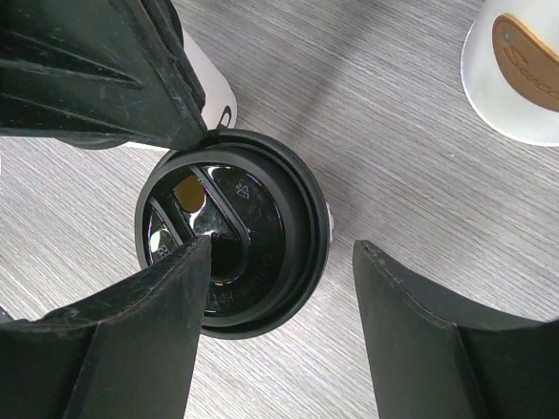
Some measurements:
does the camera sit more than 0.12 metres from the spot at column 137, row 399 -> no
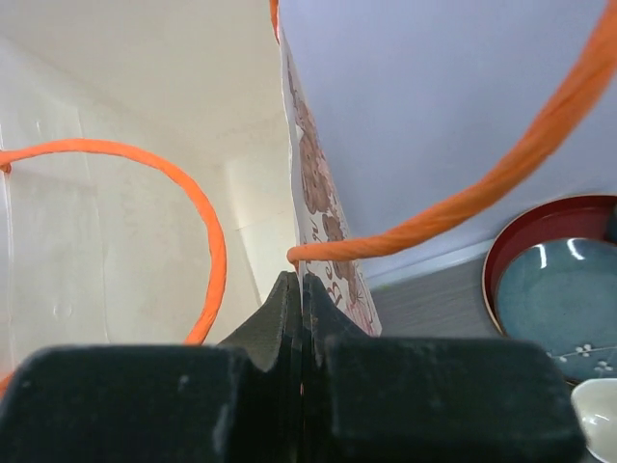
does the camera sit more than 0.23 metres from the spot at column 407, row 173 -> yes
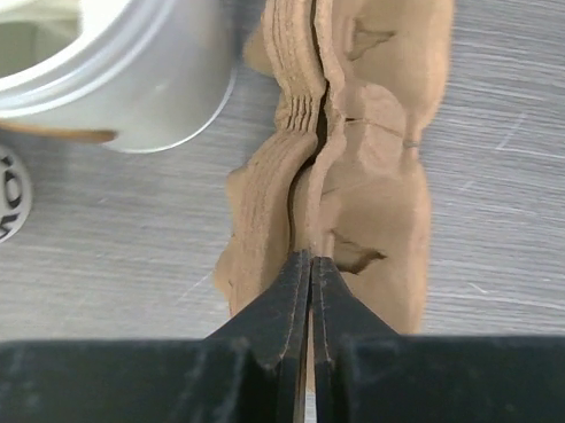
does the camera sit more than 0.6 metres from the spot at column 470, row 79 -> no
